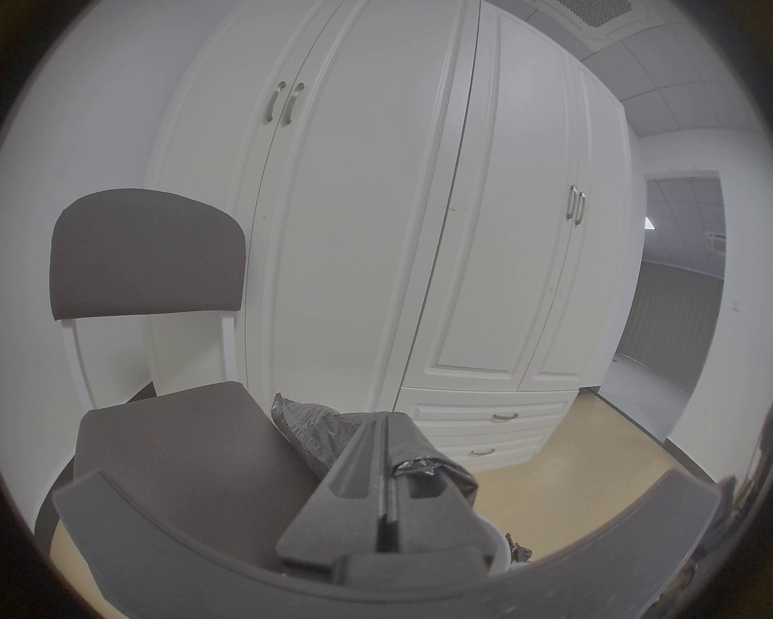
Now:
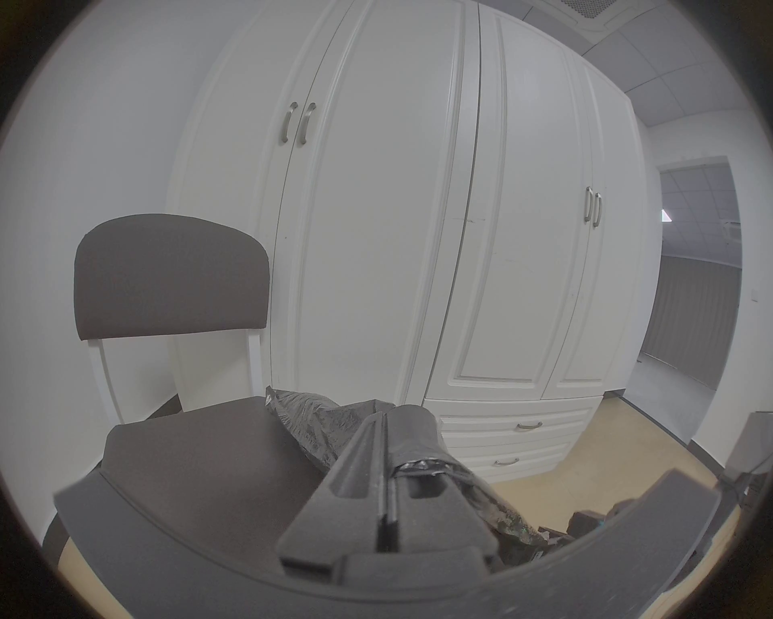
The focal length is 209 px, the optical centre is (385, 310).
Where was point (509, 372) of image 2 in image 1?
[485, 362]
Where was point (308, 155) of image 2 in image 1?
[292, 134]
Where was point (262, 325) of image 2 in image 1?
[237, 307]
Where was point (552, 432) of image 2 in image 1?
[528, 424]
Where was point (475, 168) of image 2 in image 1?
[461, 157]
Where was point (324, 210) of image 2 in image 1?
[304, 191]
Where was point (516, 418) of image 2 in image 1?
[492, 409]
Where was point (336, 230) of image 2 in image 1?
[316, 212]
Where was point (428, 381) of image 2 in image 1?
[405, 369]
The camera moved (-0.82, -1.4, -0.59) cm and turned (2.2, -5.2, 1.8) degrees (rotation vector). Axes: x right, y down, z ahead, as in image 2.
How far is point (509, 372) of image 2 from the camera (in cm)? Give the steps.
Match in image 1: (485, 362)
Lens distortion: too large to triangulate
Estimated depth ≈ 50.8 cm
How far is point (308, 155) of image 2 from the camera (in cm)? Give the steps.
Match in image 1: (292, 134)
Lens distortion: too large to triangulate
Estimated depth ≈ 36.8 cm
